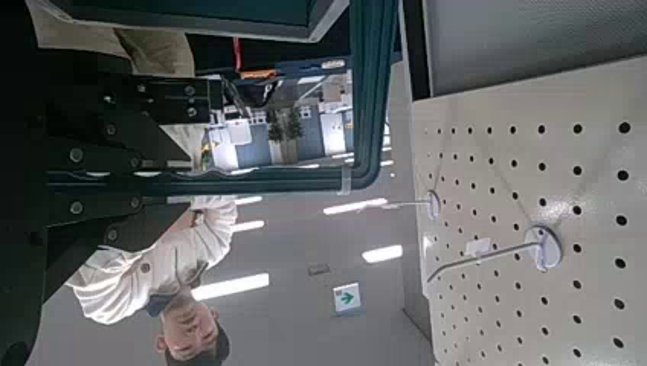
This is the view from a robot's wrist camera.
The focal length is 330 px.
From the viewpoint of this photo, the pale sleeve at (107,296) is 0.8 m away.
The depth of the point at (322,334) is 2.7 m.
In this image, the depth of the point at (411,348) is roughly 2.4 m.
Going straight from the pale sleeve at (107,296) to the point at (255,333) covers 2.2 m.
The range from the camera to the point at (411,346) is 2.4 m.
